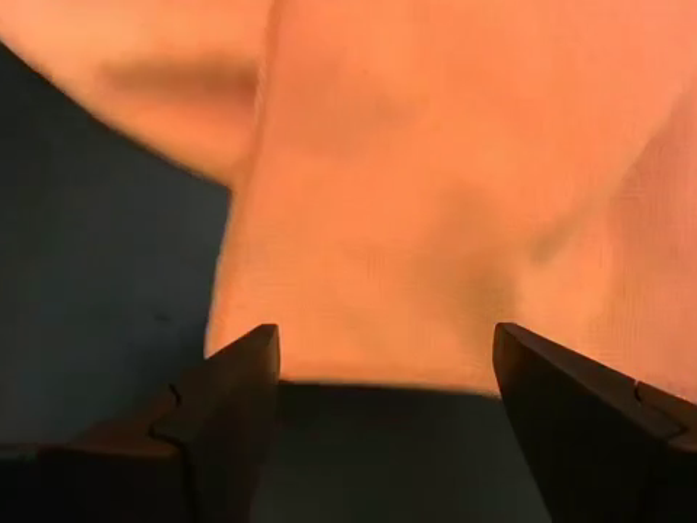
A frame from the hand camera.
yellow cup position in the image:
yellow cup not visible
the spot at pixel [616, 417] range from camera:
66 millimetres
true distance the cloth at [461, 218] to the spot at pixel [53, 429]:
151 millimetres
